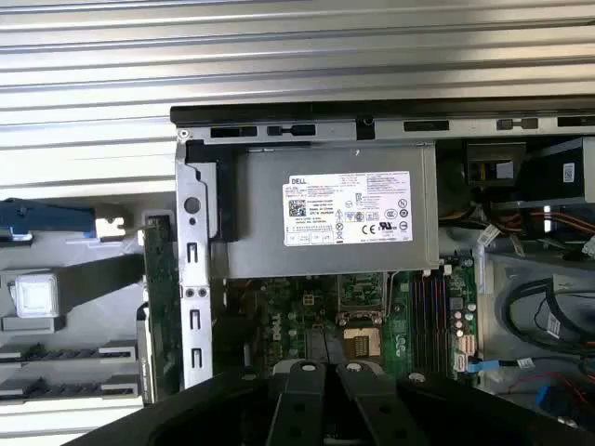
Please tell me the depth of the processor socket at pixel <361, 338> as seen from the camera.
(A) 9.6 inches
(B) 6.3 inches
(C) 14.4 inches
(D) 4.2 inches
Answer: C
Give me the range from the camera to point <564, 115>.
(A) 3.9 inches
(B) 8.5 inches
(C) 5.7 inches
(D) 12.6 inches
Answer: B
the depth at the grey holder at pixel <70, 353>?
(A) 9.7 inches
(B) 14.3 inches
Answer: B
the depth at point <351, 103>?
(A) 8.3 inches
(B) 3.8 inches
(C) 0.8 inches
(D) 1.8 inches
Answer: A
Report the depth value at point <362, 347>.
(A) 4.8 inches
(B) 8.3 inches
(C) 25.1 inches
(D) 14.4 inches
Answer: D
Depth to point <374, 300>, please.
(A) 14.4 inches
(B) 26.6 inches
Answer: A
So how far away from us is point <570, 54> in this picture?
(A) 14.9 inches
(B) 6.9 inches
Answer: A
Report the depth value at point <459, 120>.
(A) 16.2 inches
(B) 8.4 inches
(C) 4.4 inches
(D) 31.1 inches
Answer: B
